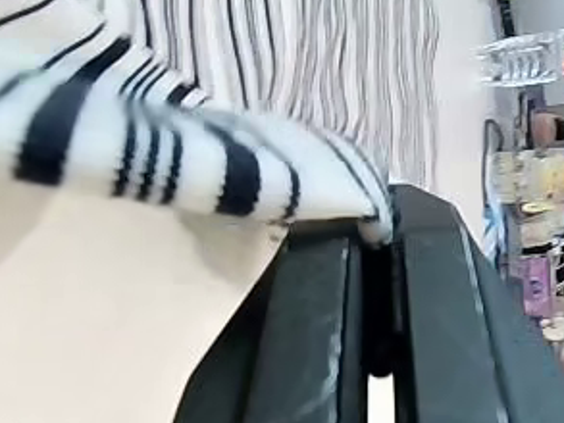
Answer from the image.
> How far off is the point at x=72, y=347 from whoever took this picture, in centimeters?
The point at x=72, y=347 sits 14 centimeters from the camera.
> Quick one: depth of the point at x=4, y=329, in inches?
The range from the camera to the point at x=4, y=329 is 5 inches.
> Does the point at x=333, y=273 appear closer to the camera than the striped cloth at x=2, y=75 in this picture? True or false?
true
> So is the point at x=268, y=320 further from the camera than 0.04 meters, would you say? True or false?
true
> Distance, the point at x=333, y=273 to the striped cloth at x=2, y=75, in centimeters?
The actual distance between the point at x=333, y=273 and the striped cloth at x=2, y=75 is close to 8 centimeters.
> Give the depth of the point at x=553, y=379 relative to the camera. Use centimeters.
The camera sees the point at x=553, y=379 at a depth of 6 centimeters.
